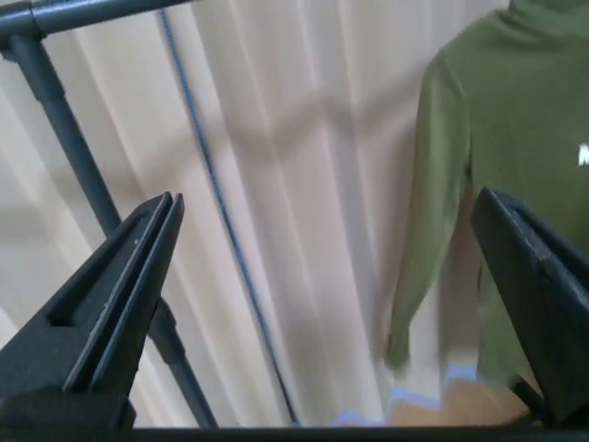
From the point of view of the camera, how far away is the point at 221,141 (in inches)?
22.14

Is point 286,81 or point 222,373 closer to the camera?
point 286,81

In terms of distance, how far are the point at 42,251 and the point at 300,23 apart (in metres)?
0.483

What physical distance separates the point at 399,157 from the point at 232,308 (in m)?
0.386

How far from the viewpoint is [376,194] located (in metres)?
0.693

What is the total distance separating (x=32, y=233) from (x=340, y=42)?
1.677 feet

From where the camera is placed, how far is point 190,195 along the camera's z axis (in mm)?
592

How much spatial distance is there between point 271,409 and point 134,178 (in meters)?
0.595

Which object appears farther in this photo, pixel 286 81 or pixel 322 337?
pixel 322 337

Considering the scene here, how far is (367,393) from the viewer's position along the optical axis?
0.949m

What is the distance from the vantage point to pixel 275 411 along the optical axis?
0.886 m

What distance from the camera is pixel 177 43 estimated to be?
48.9 centimetres

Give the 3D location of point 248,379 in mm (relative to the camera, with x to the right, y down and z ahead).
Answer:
(-94, 325, 813)

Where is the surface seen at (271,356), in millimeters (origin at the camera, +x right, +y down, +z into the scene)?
(-44, 262, 769)

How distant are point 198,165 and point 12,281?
0.336 meters

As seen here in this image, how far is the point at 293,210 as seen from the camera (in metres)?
0.666

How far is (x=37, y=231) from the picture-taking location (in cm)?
55.6

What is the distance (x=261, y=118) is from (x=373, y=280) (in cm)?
38.8

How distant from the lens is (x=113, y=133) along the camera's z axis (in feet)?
1.788

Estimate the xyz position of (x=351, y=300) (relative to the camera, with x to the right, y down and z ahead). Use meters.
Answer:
(0.111, 0.154, 0.776)

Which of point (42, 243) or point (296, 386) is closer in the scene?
point (42, 243)
